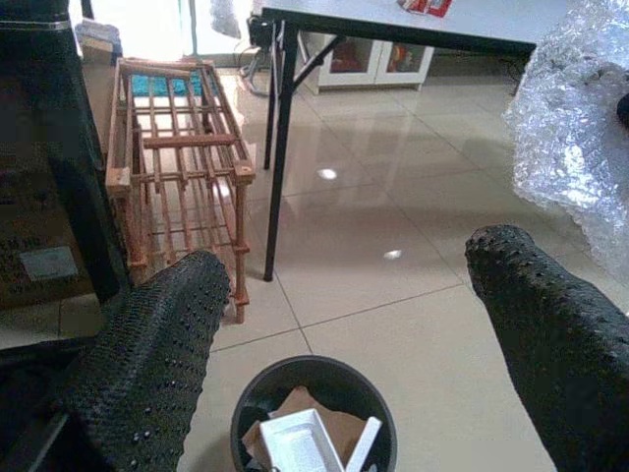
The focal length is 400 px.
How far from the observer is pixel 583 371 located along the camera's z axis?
2.39 inches

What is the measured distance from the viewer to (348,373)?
25.30 inches

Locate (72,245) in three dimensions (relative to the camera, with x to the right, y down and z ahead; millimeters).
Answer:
(-501, 17, 812)

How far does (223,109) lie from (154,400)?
0.848 m

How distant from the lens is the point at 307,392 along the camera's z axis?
2.192 ft

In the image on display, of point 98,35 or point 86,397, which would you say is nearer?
point 86,397

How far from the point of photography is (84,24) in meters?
1.019

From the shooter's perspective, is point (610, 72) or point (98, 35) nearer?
point (610, 72)

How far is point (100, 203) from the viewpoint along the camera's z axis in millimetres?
640

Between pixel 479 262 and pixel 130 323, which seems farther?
pixel 479 262

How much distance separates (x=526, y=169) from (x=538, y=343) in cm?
18.7

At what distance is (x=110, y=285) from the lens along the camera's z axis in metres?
0.755

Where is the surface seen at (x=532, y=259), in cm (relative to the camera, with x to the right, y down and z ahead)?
(4.3, 0.4, 7.9)

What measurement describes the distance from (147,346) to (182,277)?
0.062 ft

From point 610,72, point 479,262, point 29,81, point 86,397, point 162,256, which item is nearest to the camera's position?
point 86,397

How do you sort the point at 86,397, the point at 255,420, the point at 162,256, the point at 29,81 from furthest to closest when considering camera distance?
the point at 162,256 > the point at 255,420 > the point at 29,81 > the point at 86,397

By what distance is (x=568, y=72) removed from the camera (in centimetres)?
22.8

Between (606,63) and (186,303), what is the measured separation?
25.6cm

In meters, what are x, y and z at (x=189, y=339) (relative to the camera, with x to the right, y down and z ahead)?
(-0.024, 0.020, 0.076)

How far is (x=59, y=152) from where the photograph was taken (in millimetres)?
568

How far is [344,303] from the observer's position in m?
1.022

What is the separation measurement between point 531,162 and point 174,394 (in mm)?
228
